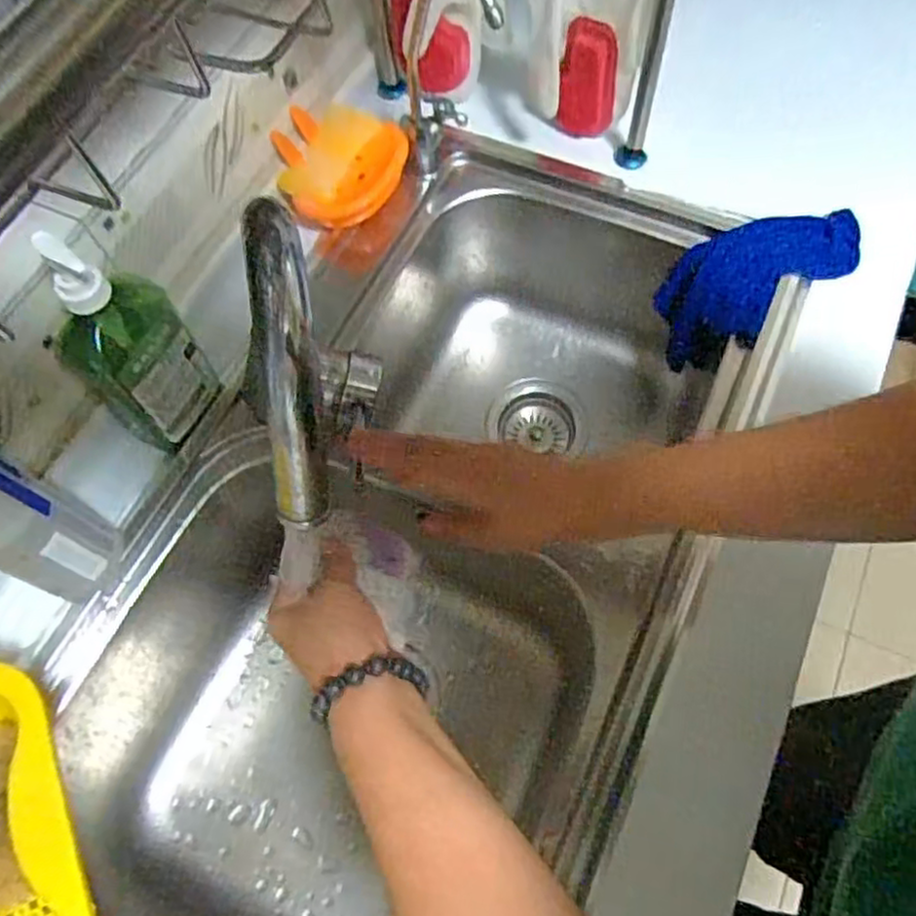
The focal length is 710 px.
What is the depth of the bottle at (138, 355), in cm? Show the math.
Edge pixels: (31, 237), (206, 413)
Real size ~ 17.7 cm
Size in pixels = sqrt((206 - 31)**2 + (413 - 237)**2) = 248 px
Depth = focal length * real size / size in pixels = 710 * 17.7 / 248 = 50.7 cm
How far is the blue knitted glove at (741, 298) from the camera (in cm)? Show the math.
Edge pixels: (665, 324), (858, 225)
Real size ~ 20.9 cm
Size in pixels = sqrt((858 - 665)**2 + (324 - 225)**2) = 217 px
Depth = focal length * real size / size in pixels = 710 * 20.9 / 217 = 68.4 cm
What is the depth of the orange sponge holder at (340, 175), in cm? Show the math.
Edge pixels: (270, 141), (409, 141)
Real size ~ 13.2 cm
Size in pixels = 409 - 270 = 139 px
Depth = focal length * real size / size in pixels = 710 * 13.2 / 139 = 67.4 cm
